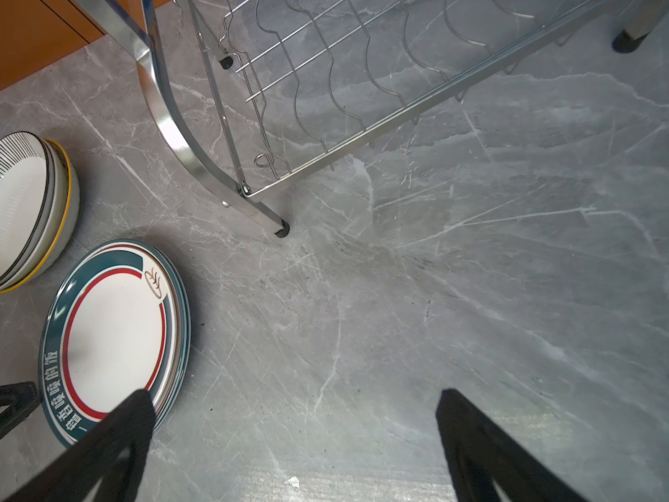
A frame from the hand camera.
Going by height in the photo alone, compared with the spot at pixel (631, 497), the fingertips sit higher.
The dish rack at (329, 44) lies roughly 34 centimetres from the fingertips.
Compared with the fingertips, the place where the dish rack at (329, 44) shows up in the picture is higher.
